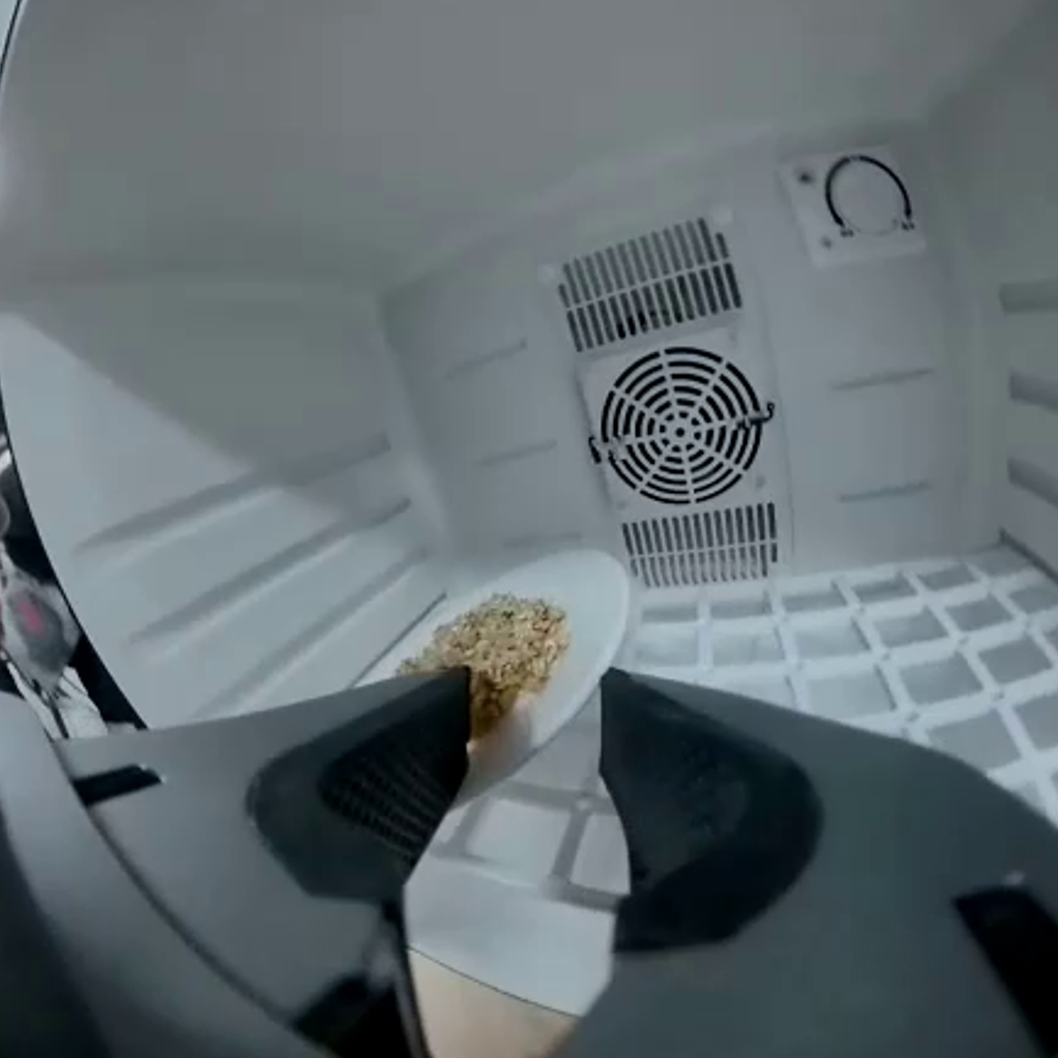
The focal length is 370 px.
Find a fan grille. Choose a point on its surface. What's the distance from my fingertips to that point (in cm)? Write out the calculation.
Where the fingertips would meet: pixel (513, 663), depth ~ 10.7 cm
Fan grille: pixel (680, 428), depth ~ 17.5 cm
Ahead = object depth - fingertip depth = 17.5 - 10.7 = 6.8 cm
Right of the fingertips ~ 7.9 cm
Down from the fingertips ~ -8.4 cm
Distance = sqrt(ahead**2 + right**2 + down**2) = sqrt(6.8**2 + 7.9**2 + (-8.4)**2) = 13.4 cm
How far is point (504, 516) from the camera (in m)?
0.239
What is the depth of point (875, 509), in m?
0.155
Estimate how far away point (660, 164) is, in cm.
13.6
